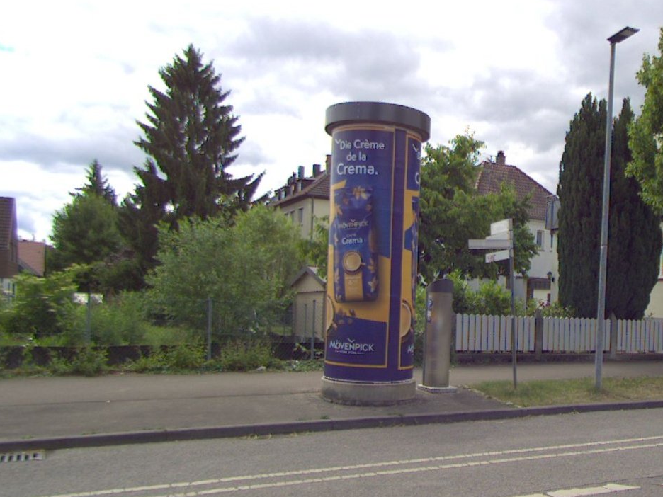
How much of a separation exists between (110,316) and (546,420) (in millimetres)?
15152

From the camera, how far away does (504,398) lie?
1032cm

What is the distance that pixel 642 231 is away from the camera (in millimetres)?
17142

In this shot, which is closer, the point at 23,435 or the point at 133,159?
the point at 23,435

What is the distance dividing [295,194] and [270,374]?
46.1 metres

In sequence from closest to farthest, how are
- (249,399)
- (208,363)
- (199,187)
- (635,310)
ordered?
(249,399) < (208,363) < (635,310) < (199,187)

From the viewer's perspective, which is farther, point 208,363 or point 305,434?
point 208,363

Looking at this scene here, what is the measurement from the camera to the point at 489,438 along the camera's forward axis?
7711 mm

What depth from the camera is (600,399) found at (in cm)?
1067

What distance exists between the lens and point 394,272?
10.3 metres

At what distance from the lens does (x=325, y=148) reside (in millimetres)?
10660

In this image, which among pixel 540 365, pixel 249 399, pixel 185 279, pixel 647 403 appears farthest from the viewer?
pixel 185 279

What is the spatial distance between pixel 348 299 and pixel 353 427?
2326 mm

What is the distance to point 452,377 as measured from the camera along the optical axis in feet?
39.0

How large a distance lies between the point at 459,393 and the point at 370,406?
1.72 meters

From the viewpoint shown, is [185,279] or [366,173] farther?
[185,279]

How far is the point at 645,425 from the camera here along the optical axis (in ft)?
27.6

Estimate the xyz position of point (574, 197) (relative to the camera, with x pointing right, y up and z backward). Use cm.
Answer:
(607, 127, -1689)

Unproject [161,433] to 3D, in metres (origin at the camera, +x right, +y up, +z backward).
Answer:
(-1.89, -2.03, -8.26)

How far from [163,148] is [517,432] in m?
48.2

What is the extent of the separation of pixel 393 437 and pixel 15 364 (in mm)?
7156

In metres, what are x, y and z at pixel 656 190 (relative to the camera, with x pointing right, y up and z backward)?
(6.55, 1.19, -13.39)

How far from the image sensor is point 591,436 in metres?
7.70
